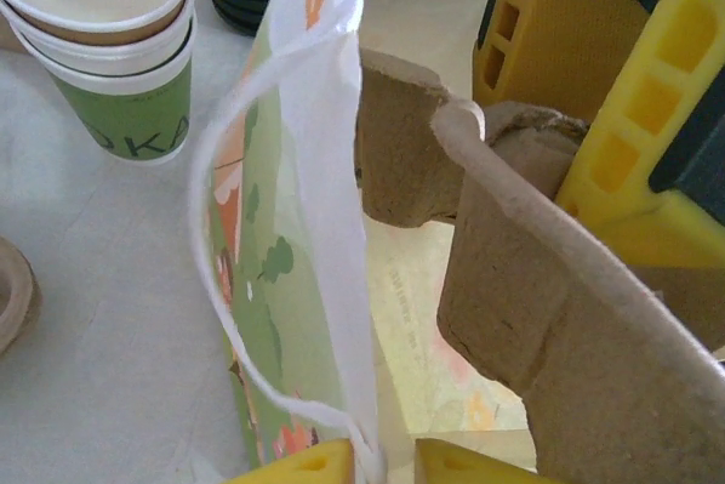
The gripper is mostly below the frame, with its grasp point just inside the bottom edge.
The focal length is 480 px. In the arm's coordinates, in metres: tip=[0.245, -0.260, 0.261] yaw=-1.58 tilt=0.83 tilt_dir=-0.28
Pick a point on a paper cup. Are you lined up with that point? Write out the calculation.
Paper cup: pixel (136, 114)
Where the gripper would land if lowered straight down: (385, 465)
Error right in the image: about -0.101 m
Error up in the image: about 0.187 m
Image right, in the arm's axes = (cos(yaw), sin(yaw)) = (cos(-1.58), sin(-1.58)) = (-0.009, -1.000)
Image up, in the arm's axes = (-sin(yaw), cos(yaw)) = (1.000, -0.009)
Move = error right * image right + error up * image up = -0.101 * (-0.009, -1.000) + 0.187 * (1.000, -0.009) = (0.188, 0.099) m
Goal = tip + move = (0.245, -0.260) + (0.188, 0.099) = (0.433, -0.161) m
Distance to move = sqrt(0.188^2 + 0.099^2) = 0.212 m
Lined up (within 0.02 m)? 0.212 >= 0.02, so no
